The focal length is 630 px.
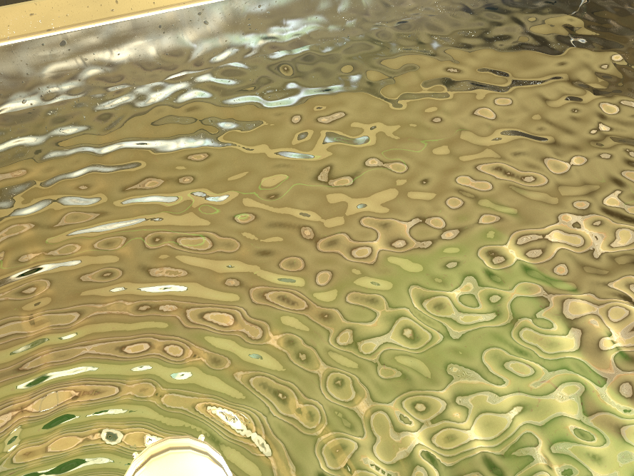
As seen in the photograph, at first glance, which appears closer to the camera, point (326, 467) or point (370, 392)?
point (326, 467)

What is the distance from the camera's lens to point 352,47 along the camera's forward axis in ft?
3.34

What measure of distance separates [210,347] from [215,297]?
2.4 inches

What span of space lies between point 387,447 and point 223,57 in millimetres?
646

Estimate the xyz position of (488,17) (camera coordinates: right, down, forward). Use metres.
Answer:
(0.29, -0.38, 1.07)

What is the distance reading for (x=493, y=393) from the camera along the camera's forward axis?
2.11 feet

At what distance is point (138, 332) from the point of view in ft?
2.26

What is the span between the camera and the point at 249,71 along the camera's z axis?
98cm

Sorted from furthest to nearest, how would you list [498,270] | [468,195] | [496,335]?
[468,195] > [498,270] > [496,335]

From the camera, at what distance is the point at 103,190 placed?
826 millimetres

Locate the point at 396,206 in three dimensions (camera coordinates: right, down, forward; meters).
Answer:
(0.10, -0.04, 0.80)

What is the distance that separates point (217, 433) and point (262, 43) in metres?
0.62

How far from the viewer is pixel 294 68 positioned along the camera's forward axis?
99 centimetres

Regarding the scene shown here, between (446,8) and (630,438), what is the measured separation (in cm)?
74

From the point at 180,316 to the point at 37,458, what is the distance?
19 cm

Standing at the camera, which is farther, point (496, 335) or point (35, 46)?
point (35, 46)

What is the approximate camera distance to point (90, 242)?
768 millimetres

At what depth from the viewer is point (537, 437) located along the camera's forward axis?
621mm

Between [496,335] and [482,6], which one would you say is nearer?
[496,335]

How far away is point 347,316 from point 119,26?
53 centimetres

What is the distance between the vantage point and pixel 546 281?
2.40ft

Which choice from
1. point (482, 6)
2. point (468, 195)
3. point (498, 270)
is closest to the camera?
point (498, 270)

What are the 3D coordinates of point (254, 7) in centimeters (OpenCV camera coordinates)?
(-9, -35, 94)
